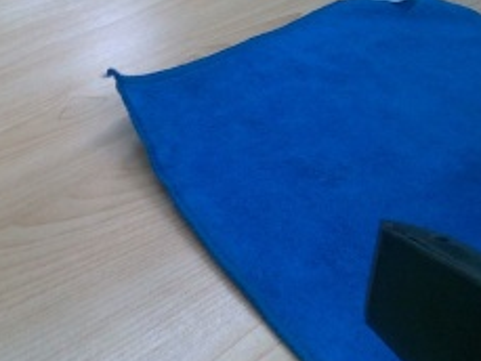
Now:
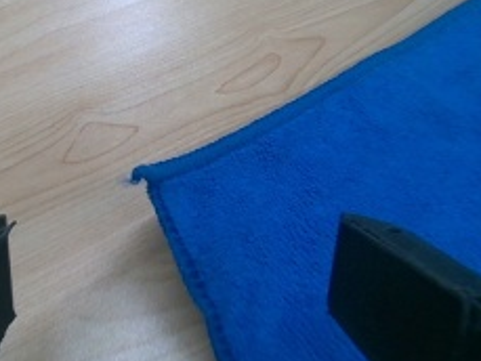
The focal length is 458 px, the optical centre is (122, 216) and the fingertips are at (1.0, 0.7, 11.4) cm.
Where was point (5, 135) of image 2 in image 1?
[21, 104]
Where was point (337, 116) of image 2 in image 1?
[234, 67]
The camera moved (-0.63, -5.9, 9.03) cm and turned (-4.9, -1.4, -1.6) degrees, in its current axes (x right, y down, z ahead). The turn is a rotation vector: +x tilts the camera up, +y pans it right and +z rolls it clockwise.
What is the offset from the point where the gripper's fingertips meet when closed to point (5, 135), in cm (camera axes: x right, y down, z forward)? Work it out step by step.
In image 1: (21, 104)
Lens distortion: small
With the camera's turn undone = (21, 104) rotated by (4.9, 1.4, 1.6) degrees = (34, 59)
Shift in y = 59 − 135 = -76 px
Pixels from centre = 59 − 216 = -157 px
Depth = (focal length × move down − pixels from centre × move ahead) ÷ shift = (458 × (-5.9) − (-157) × 9.03) ÷ (-76) = (-2702.2 − (-1417.71)) ÷ (-76) = -1284.49 ÷ (-76) = 16.9 cm
Right of the camera = (x − centre x) × depth ÷ focal length = (5 − 122) × 16.9 ÷ 458 = -4.3 cm
Down from the camera = (y − centre y) × depth ÷ focal length = (135 − 216) × 16.9 ÷ 458 = -3.0 cm
Offset = (right, down, depth) − fingertips = (-4.3, -3.0, 16.9) − (1.0, 0.7, 11.4) = (-5.3, -3.7, 5.5) cm
If I closed now, would that point be between the fingertips? no
